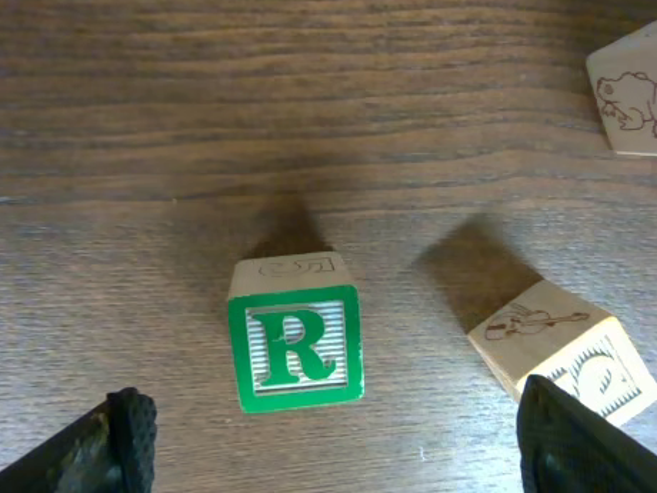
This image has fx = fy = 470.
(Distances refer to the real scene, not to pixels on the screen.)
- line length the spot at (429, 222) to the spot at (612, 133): 5.9 cm
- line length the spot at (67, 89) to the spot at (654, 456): 14.5 cm
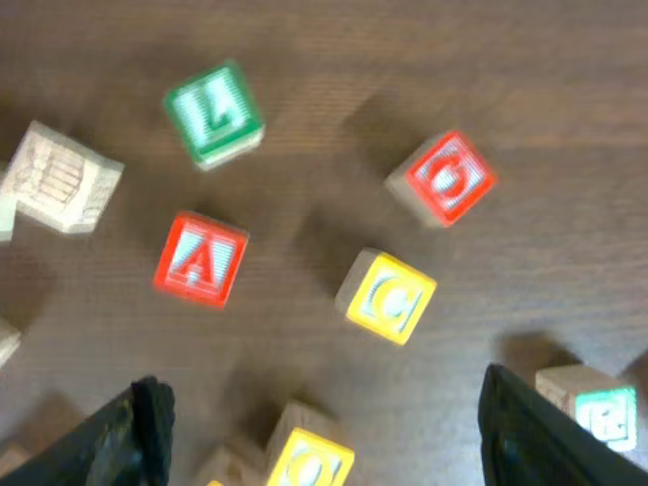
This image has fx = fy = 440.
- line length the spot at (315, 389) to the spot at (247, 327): 4.6 cm
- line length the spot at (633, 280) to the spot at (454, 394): 11.7 cm
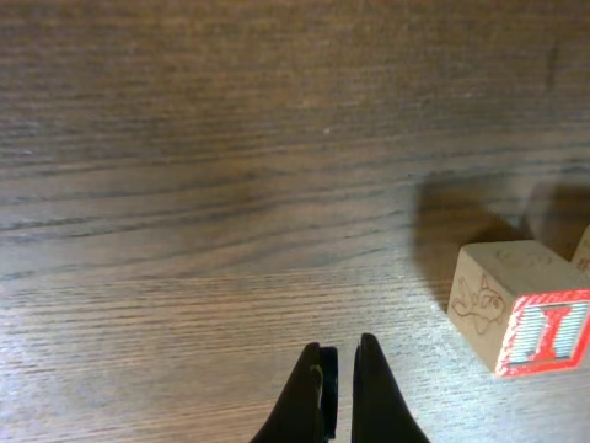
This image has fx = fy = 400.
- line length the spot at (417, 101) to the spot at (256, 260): 6.5 cm
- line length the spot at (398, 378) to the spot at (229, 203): 9.3 cm
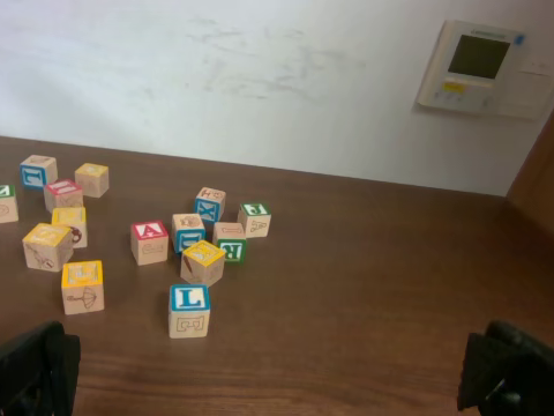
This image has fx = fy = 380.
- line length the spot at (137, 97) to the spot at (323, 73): 29.3 cm
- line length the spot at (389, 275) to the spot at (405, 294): 3.1 cm
